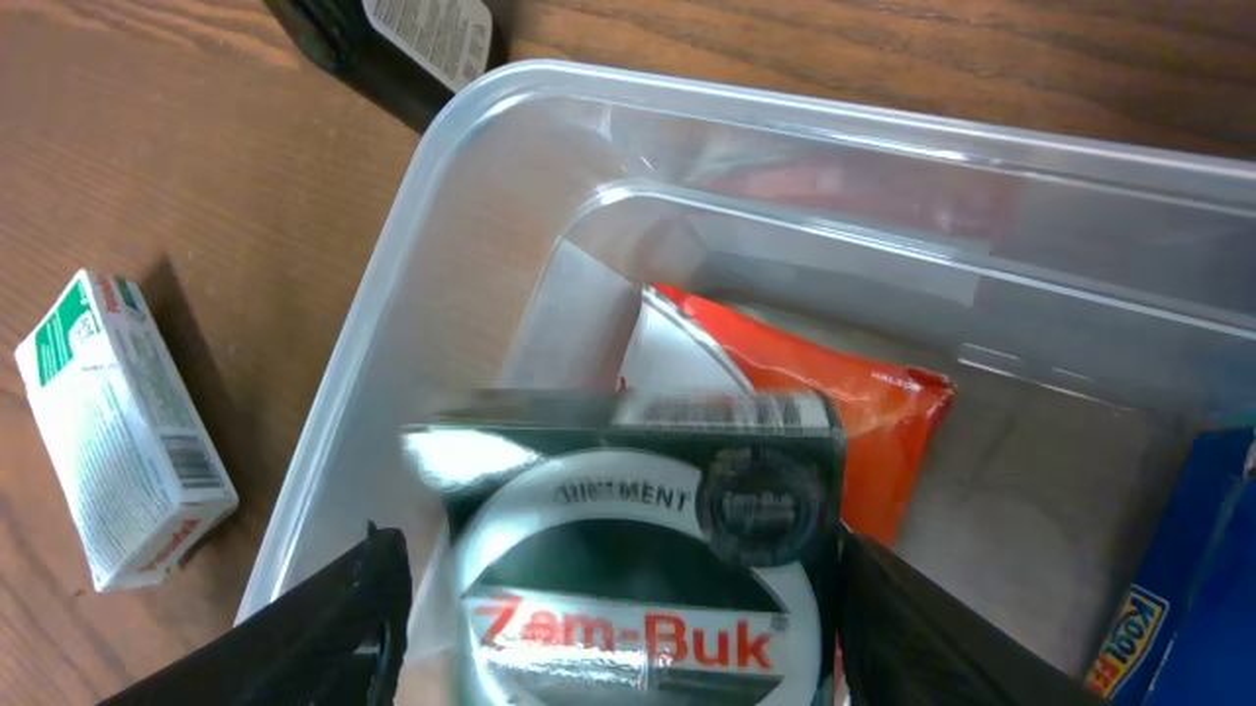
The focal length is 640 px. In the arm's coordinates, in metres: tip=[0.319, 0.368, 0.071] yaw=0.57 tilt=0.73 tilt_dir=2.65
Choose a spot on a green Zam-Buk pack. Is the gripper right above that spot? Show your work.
Green Zam-Buk pack: at (638, 530)
Going straight down, the gripper lands at: (620, 583)
Error right in the picture ≈ 0.007 m
Error up in the picture ≈ 0.009 m
Picture right, in the arm's axes = (cos(yaw), sin(yaw)) = (cos(0.57), sin(0.57)) = (0.842, 0.540)
Picture up, in the arm's axes = (-sin(yaw), cos(yaw)) = (-0.540, 0.842)
Move = error right × picture right + error up × picture up = 0.007 × (0.842, 0.540) + 0.009 × (-0.540, 0.842) = (0.001, 0.011) m
New position = tip + move = (0.319, 0.368) + (0.001, 0.011) = (0.320, 0.379) m
Distance to move = √(0.001² + 0.011²) = 0.011 m
Lined up (within 0.02 m)? 0.011 < 0.02, so yes
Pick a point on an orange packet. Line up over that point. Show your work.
Orange packet: at (891, 436)
Going straight down, the gripper lands at: (620, 583)
Error right in the picture ≈ 0.038 m
Error up in the picture ≈ 0.023 m
Picture right, in the arm's axes = (cos(yaw), sin(yaw)) = (cos(0.57), sin(0.57)) = (0.842, 0.540)
Picture up, in the arm's axes = (-sin(yaw), cos(yaw)) = (-0.540, 0.842)
Move = error right × picture right + error up × picture up = 0.038 × (0.842, 0.540) + 0.023 × (-0.540, 0.842) = (0.020, 0.040) m
New position = tip + move = (0.319, 0.368) + (0.020, 0.040) = (0.339, 0.408) m
Distance to move = √(0.020² + 0.040²) = 0.045 m
Lined up to begin with (within 0.02 m)? 0.045 ≥ 0.02, so no
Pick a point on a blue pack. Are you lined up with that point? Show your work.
Blue pack: at (1200, 559)
Going straight down, the gripper lands at: (620, 583)
Error right in the picture ≈ 0.086 m
Error up in the picture ≈ 0.002 m
Picture right, in the arm's axes = (cos(yaw), sin(yaw)) = (cos(0.57), sin(0.57)) = (0.842, 0.540)
Picture up, in the arm's axes = (-sin(yaw), cos(yaw)) = (-0.540, 0.842)
Move = error right × picture right + error up × picture up = 0.086 × (0.842, 0.540) + 0.002 × (-0.540, 0.842) = (0.071, 0.048) m
New position = tip + move = (0.319, 0.368) + (0.071, 0.048) = (0.390, 0.416) m
Distance to move = √(0.071² + 0.048²) = 0.086 m
Lined up (within 0.02 m)? 0.086 ≥ 0.02, so no
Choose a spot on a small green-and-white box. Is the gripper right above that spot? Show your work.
Small green-and-white box: at (120, 436)
Going straight down, the gripper lands at: (620, 583)
Error right in the picture ≈ -0.216 m
Error up in the picture ≈ 0.029 m
Picture right, in the arm's axes = (cos(yaw), sin(yaw)) = (cos(0.57), sin(0.57)) = (0.842, 0.540)
Picture up, in the arm's axes = (-sin(yaw), cos(yaw)) = (-0.540, 0.842)
Move = error right × picture right + error up × picture up = -0.216 × (0.842, 0.540) + 0.029 × (-0.540, 0.842) = (-0.198, -0.092) m
New position = tip + move = (0.319, 0.368) + (-0.198, -0.092) = (0.121, 0.276) m
Distance to move = √((-0.198)² + (-0.092)²) = 0.218 m
Lined up (within 0.02 m)? 0.218 ≥ 0.02, so no
